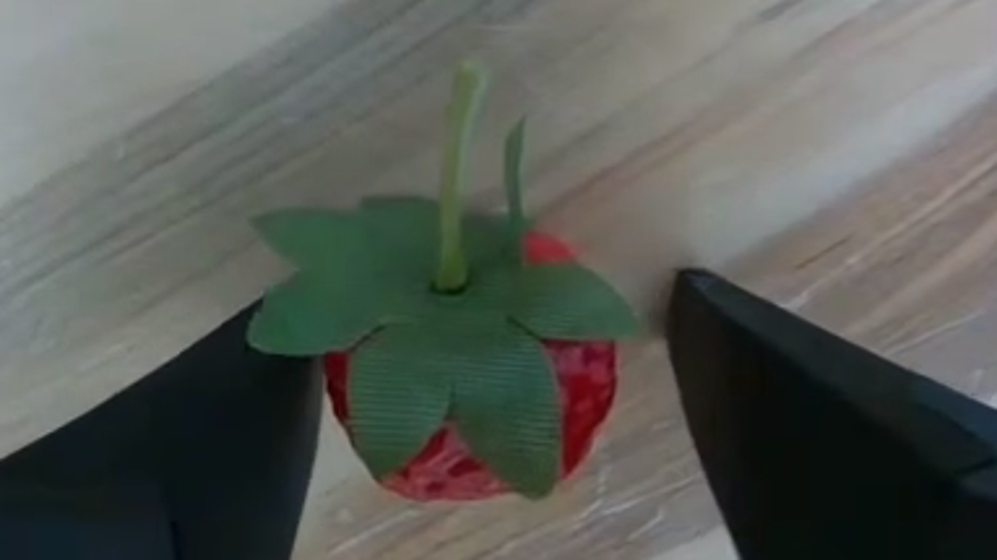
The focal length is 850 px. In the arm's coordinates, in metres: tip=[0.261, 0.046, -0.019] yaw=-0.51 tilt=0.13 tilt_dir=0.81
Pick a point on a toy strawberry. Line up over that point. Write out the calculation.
Toy strawberry: at (456, 321)
Going straight down, the gripper lands at: (494, 312)
Offset right in the picture ≈ -0.006 m
Offset up in the picture ≈ 0.005 m
Picture right, in the arm's axes = (cos(yaw), sin(yaw)) = (cos(-0.51), sin(-0.51)) = (0.873, -0.488)
Picture up, in the arm's axes = (-sin(yaw), cos(yaw)) = (0.488, 0.873)
Move = offset right × picture right + offset up × picture up = -0.006 × (0.873, -0.488) + 0.005 × (0.488, 0.873) = (-0.003, 0.007) m
Target = tip + move = (0.261, 0.046) + (-0.003, 0.007) = (0.258, 0.053) m
Length of the move = √((-0.003)² + 0.007²) = 0.008 m
Lined up before moving (within 0.02 m)? 0.008 < 0.02, so yes
